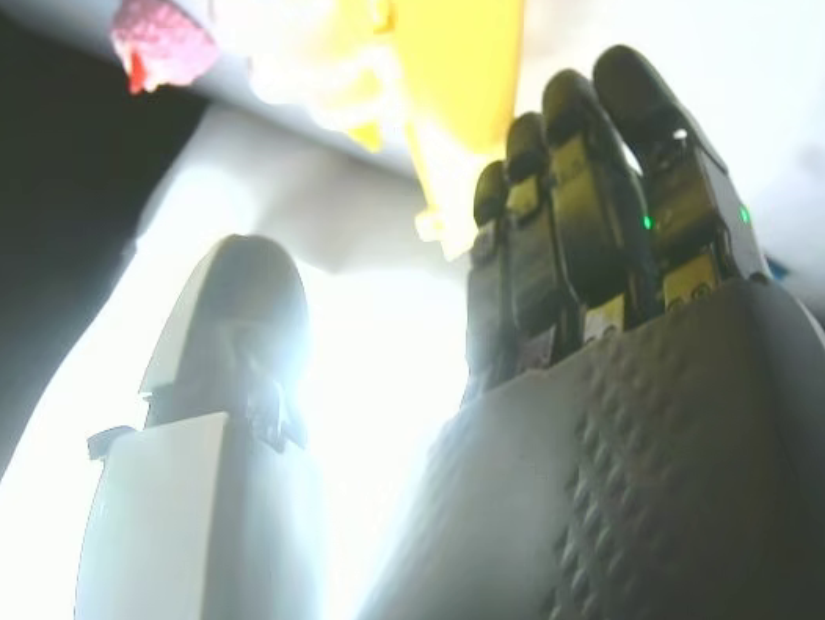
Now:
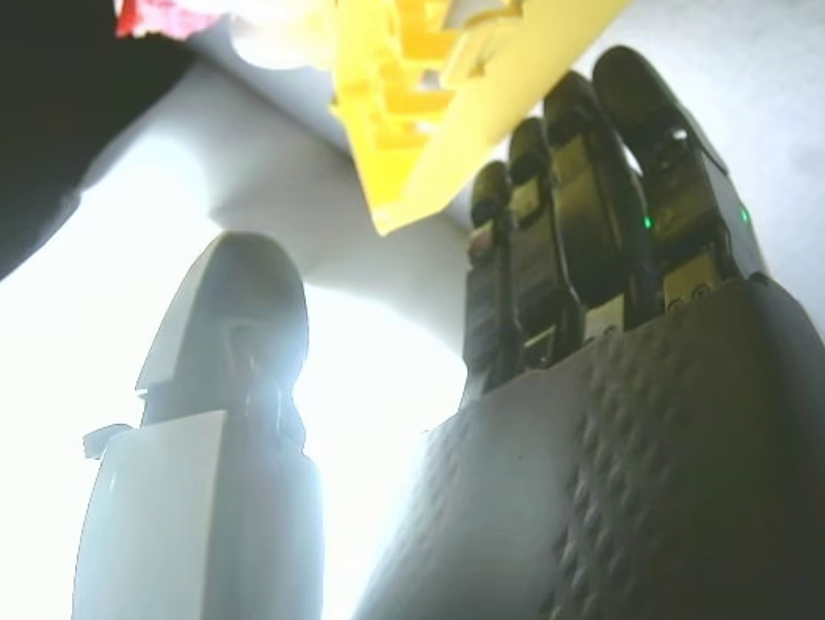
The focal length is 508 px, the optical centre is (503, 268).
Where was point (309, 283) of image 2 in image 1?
[346, 280]
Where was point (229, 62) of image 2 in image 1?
[242, 100]
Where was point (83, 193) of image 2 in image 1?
[139, 241]
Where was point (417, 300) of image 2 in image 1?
[445, 276]
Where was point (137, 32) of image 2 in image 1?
[148, 87]
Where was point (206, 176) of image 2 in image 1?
[237, 204]
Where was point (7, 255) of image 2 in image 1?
[85, 306]
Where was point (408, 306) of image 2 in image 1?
[437, 283]
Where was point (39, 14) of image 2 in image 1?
[68, 94]
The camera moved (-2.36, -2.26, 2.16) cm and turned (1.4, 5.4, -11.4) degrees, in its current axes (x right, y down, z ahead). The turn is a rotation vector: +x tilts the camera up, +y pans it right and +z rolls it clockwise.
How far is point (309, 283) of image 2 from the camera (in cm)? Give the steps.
Match in image 1: (346, 280)
Lens distortion: small
Without the rotation = (346, 280) rotated by (-1.4, -5.4, 11.4) degrees = (292, 256)
Shift in y = 256 - 283 = -27 px
Pixels from centre = 256 - 268 = -12 px
Depth = (focal length * move down - pixels from centre * move ahead) / shift = (508 * (-2.26) - (-12) * 2.16) / (-27) = (-1148.08 - (-25.92)) / (-27) = -1122.16 / (-27) = 41.6 cm
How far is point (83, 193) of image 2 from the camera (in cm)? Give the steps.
Match in image 1: (139, 241)
Lens distortion: small
Without the rotation = (139, 241) rotated by (-1.4, -5.4, 11.4) degrees = (75, 170)
Shift in y = 170 - 193 = -23 px
Pixels from centre = 170 - 268 = -98 px
Depth = (focal length * move down - pixels from centre * move ahead) / shift = (508 * (-2.26) - (-98) * 2.16) / (-23) = (-1148.08 - (-211.68)) / (-23) = -936.4 / (-23) = 40.7 cm
